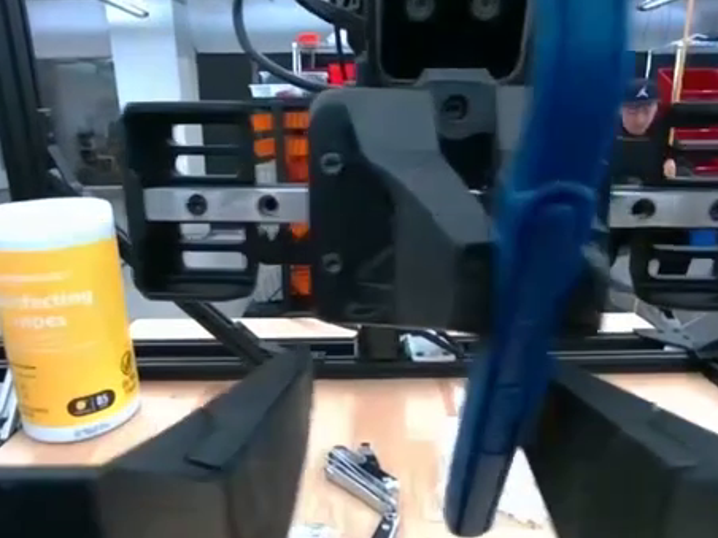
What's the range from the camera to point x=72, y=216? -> I'd estimate 0.444 m.
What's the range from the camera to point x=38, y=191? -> I'd estimate 0.517 m.
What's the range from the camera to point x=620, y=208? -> I'd estimate 0.141 m.
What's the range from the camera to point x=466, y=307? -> I'd estimate 0.080 m.
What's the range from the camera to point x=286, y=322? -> I'd estimate 0.707 m.
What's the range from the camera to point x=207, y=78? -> I'd estimate 4.733 m.
